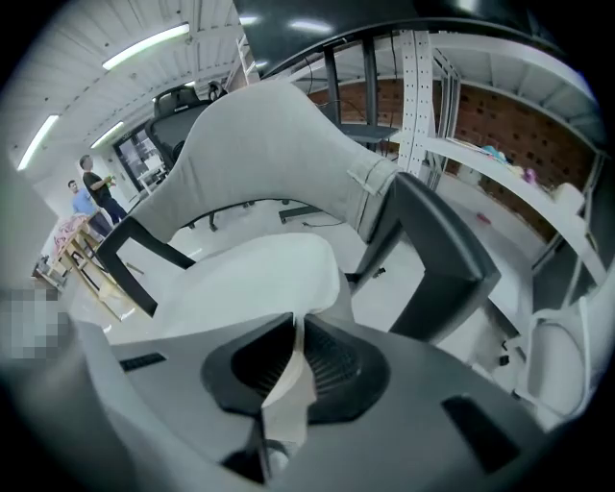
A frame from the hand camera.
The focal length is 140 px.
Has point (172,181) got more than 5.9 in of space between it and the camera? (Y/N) Y
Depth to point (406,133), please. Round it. 17 in
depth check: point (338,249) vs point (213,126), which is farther point (338,249)
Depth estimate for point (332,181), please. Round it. 8 in
